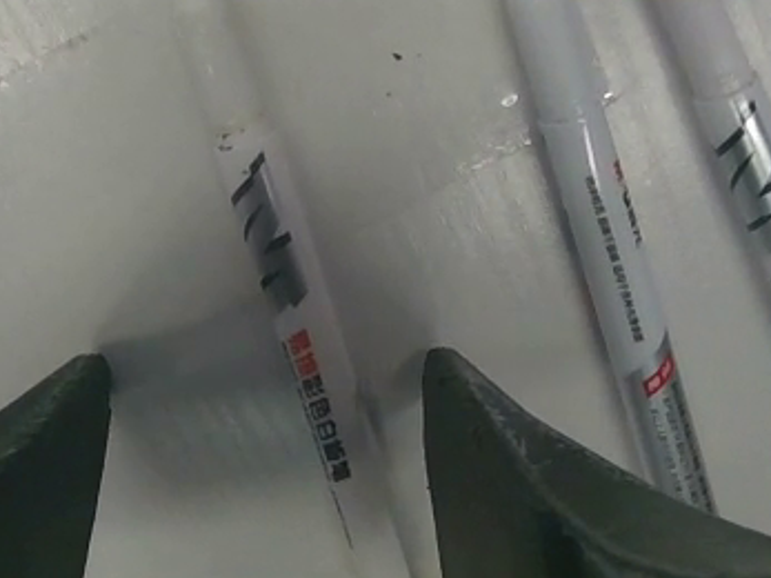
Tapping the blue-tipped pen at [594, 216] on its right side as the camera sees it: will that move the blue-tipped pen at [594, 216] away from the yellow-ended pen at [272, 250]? No.
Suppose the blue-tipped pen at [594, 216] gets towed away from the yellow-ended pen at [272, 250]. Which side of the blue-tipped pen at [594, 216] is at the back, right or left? Left.
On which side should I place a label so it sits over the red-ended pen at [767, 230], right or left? Right.
